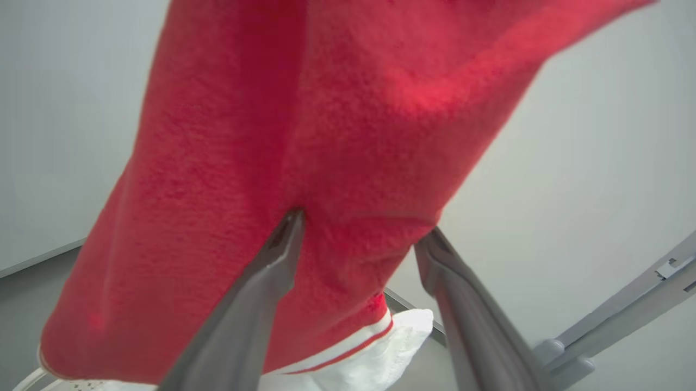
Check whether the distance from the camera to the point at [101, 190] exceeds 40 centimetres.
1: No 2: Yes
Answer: 2
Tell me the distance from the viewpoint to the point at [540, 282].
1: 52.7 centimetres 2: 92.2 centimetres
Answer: 1
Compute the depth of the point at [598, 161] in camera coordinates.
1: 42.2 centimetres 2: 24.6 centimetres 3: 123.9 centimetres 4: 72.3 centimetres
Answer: 1
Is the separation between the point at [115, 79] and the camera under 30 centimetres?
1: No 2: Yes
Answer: 1
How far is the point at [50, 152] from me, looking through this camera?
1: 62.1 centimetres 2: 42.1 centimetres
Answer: 2
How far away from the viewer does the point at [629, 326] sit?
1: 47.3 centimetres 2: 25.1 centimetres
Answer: 1
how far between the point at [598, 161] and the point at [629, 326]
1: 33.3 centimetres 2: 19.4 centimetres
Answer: 1
